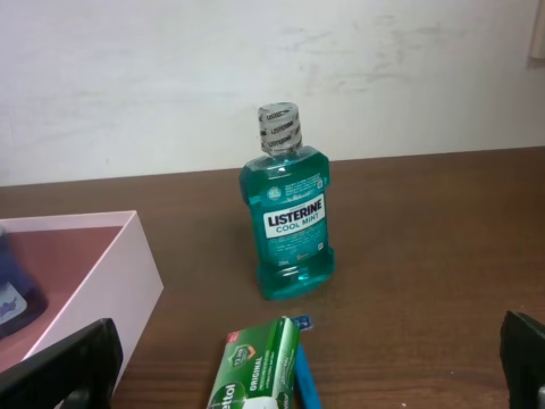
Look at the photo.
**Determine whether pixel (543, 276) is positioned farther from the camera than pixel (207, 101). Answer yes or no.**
No

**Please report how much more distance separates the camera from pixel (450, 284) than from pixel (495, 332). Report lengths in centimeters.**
It's 5.3 cm deeper.

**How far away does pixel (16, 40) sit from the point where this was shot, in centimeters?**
It's about 56.7 cm away.

